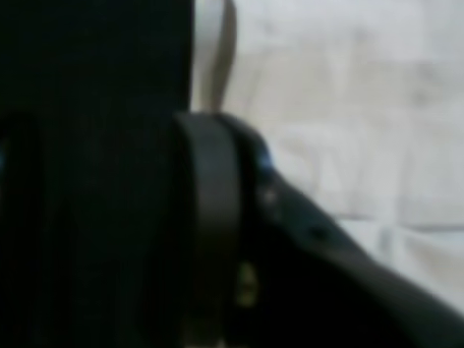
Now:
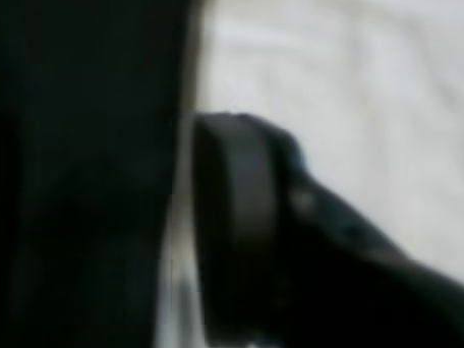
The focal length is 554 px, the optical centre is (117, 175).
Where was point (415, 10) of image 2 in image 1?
out of view
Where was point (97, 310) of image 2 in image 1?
out of view
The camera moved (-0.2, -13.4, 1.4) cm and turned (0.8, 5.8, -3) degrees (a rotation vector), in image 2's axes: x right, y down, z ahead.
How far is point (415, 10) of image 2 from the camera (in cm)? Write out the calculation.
Same point in image 1: out of view, so can't triangulate
Depth ≈ 16.7 cm
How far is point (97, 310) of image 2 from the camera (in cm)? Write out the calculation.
Same point in image 1: out of view, so can't triangulate
Depth ≈ 16.4 cm
